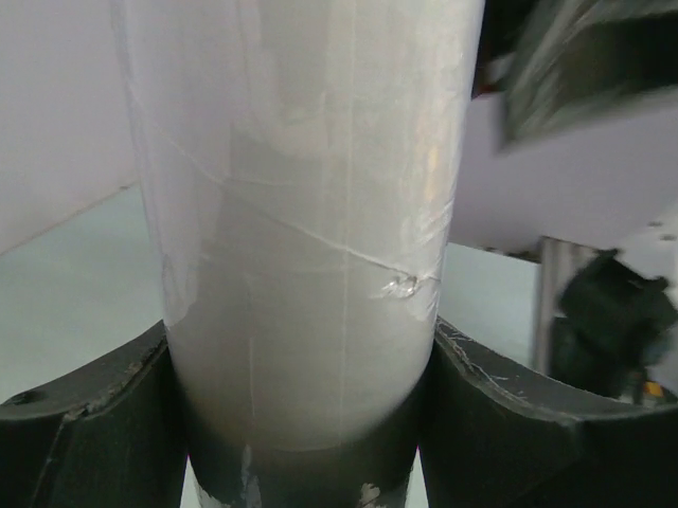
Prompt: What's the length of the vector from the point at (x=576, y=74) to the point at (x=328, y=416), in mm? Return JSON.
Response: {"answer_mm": 94}

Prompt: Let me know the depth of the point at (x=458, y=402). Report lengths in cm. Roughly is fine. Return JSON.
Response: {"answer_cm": 9}

